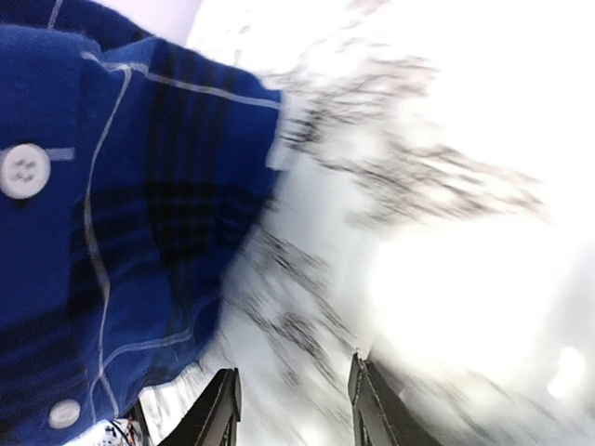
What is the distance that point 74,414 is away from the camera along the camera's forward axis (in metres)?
0.084

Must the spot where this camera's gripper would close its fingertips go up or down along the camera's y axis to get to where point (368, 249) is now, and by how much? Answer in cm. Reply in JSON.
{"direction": "up", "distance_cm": 4.2}

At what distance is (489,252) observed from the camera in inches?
2.77

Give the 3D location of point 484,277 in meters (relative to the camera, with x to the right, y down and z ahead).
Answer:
(0.050, 0.014, 0.070)

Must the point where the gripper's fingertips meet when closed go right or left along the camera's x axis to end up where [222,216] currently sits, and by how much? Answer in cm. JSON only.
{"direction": "left", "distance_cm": 3.3}

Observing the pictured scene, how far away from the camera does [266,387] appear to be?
0.139m

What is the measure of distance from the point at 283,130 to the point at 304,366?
0.373 ft

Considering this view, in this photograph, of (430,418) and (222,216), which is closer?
(430,418)

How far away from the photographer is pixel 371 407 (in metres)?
0.080

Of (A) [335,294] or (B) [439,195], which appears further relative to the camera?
(A) [335,294]

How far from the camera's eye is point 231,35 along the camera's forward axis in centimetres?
27.1

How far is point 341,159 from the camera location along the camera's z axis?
122 millimetres

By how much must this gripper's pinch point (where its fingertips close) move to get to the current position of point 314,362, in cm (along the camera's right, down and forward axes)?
(0.8, 0.3, 2.2)

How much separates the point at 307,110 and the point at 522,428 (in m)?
0.148

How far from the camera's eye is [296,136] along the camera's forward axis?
151 mm

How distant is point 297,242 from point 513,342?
9.4 centimetres

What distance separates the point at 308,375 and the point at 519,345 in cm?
8.2

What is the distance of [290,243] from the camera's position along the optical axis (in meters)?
0.141

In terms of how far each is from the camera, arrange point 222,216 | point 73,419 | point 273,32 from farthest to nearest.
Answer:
point 273,32 > point 222,216 > point 73,419

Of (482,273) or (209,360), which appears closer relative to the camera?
(482,273)

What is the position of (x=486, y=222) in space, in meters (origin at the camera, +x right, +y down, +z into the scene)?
(0.051, 0.001, 0.072)

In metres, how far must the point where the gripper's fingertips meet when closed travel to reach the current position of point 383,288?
0.042

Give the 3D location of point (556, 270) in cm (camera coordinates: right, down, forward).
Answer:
(6.1, 1.2, 5.5)

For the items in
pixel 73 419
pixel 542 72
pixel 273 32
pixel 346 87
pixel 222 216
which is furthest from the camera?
pixel 273 32

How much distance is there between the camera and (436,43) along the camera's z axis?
9.0cm

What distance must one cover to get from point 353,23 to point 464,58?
0.216 feet

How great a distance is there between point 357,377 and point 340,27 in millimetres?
150
